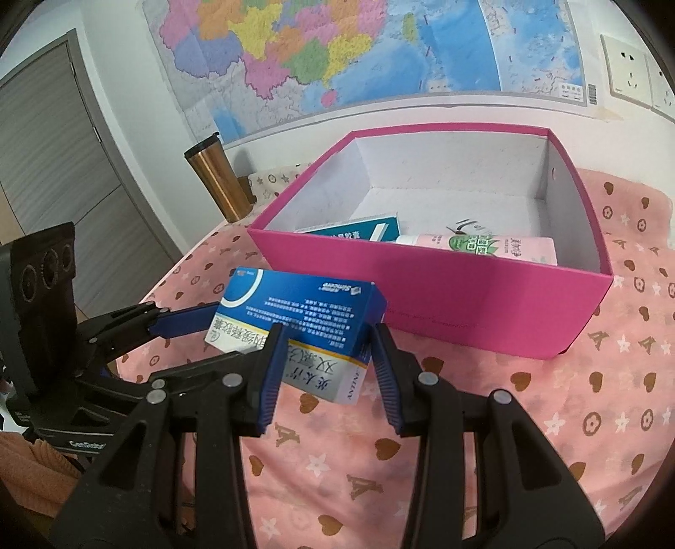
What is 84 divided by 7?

12

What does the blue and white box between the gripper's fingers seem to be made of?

It seems to be made of thin printed cardboard.

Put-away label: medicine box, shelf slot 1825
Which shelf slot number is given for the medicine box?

Slot 1825

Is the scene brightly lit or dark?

Fairly brightly lit

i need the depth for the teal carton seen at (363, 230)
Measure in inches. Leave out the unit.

10.0

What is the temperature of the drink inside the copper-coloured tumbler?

Can't tell from the photo

